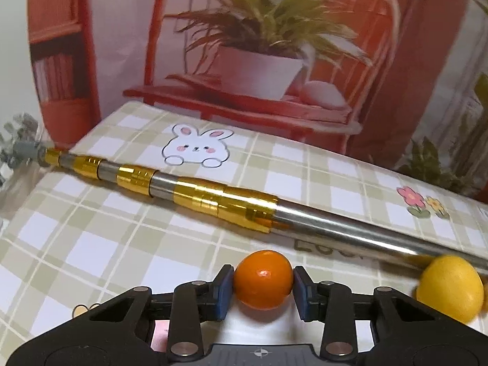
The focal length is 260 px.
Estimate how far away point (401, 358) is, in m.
0.050
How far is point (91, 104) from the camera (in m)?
0.433
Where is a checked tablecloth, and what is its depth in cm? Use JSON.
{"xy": [91, 252], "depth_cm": 16.2}
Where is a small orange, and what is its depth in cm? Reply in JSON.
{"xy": [263, 279], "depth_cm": 13.1}
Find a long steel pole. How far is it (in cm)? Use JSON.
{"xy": [337, 224], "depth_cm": 19.5}
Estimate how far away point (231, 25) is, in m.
0.342
